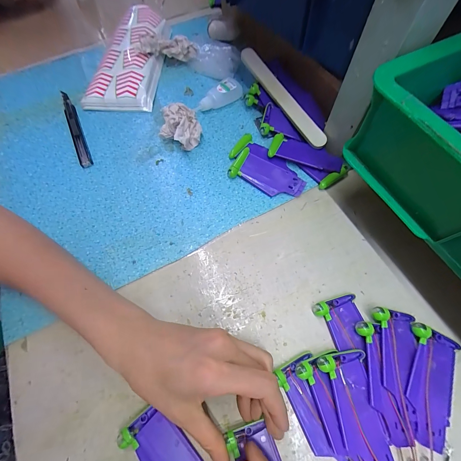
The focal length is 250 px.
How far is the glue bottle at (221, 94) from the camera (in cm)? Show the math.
Opposite edges: (194, 109), (241, 85)
True span across the view ≈ 7.8 cm
Span in the image = √((241 - 194)² + (109 - 85)²) = 53 px
Distance from the camera = focal length × true span / span in the image = 250 × 7.8 / 53 = 36.8 cm
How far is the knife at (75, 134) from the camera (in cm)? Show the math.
Opposite edges: (64, 92), (87, 168)
True span across the view ≈ 11.3 cm
Span in the image = √((87 - 64)² + (168 - 92)²) = 79 px
Distance from the camera = focal length × true span / span in the image = 250 × 11.3 / 79 = 35.8 cm
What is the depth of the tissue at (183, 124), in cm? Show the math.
Opposite edges: (183, 104), (183, 149)
True span across the view ≈ 6.0 cm
Span in the image = 149 - 104 = 45 px
Distance from the camera = focal length × true span / span in the image = 250 × 6.0 / 45 = 33.3 cm
